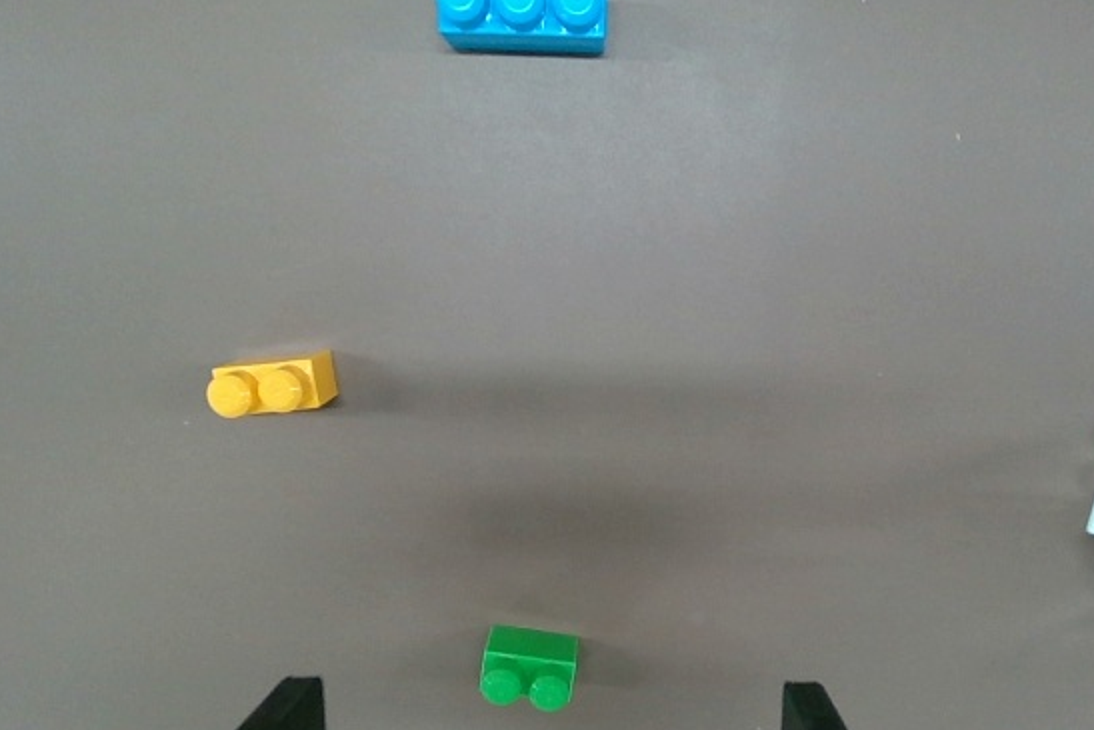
With the gripper camera view in mind, would the green brick @ [531, 665] be narrower than 3 centimetres?
no
Does the yellow block @ [291, 385] come in wider than 6.4 centimetres?
no
Which way must the green brick @ [531, 665] move to reach the yellow block @ [291, 385], left or right?
left
Compared to the yellow block @ [291, 385], is the green brick @ [531, 665] down or up on screen?
down
